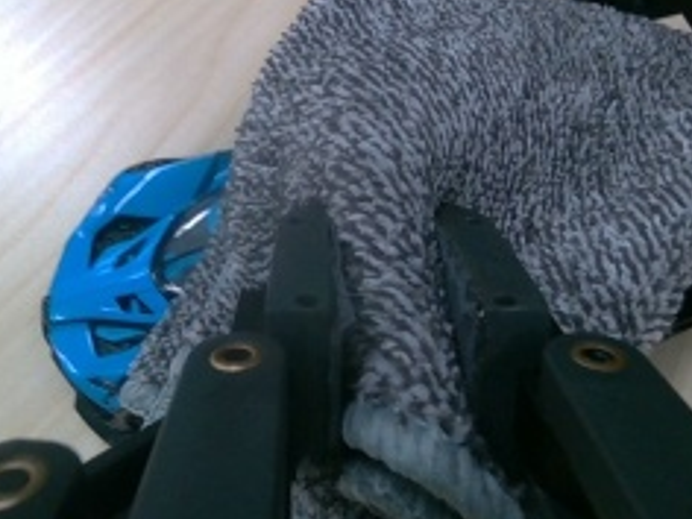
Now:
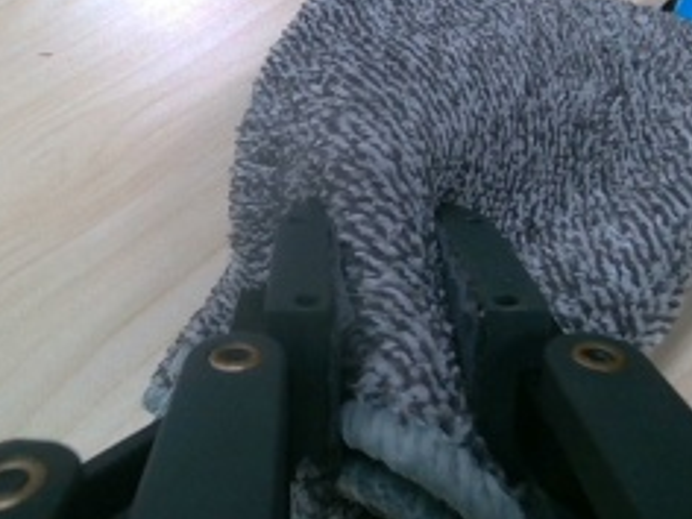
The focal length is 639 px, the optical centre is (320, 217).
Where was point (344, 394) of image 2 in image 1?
on the gripper
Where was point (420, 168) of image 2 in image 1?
moved
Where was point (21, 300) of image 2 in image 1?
out of view
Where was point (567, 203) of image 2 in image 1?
moved
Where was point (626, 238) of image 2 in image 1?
moved
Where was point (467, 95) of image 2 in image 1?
moved
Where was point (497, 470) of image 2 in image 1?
on the gripper
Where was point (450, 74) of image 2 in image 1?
moved
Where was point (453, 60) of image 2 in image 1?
moved
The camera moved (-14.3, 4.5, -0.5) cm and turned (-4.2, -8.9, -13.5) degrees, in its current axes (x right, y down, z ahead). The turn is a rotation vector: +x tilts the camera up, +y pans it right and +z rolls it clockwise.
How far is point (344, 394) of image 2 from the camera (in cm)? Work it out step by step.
Same point in image 1: it moves with the camera, so can't triangulate
Depth ≈ 7.9 cm
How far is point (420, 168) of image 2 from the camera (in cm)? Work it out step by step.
Same point in image 1: it moved, so can't triangulate
Depth ≈ 9.9 cm
